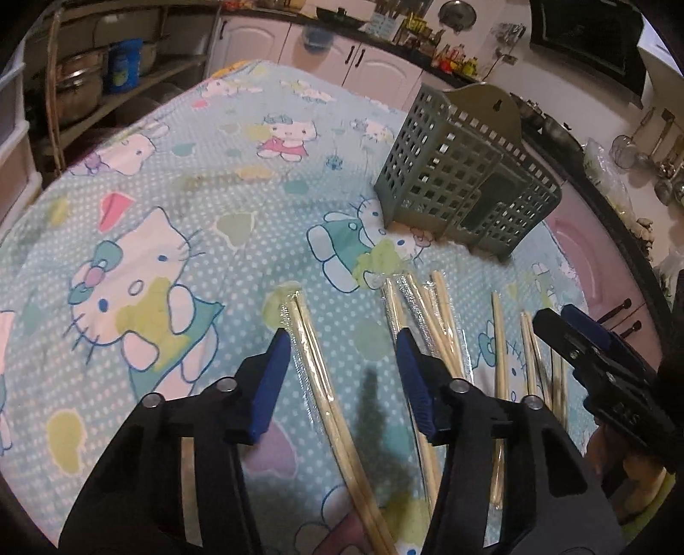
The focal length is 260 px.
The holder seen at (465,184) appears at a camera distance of 19.8 centimeters.
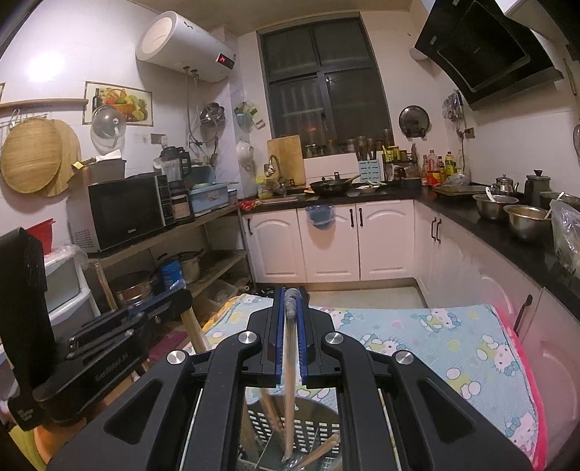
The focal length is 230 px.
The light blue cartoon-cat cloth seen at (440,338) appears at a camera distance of 38.4 centimeters.
